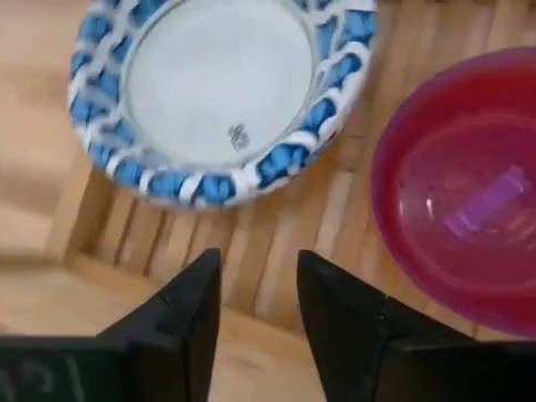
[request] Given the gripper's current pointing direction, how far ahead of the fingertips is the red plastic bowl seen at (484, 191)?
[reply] About 0.082 meters
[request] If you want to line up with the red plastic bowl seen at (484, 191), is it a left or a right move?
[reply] Right
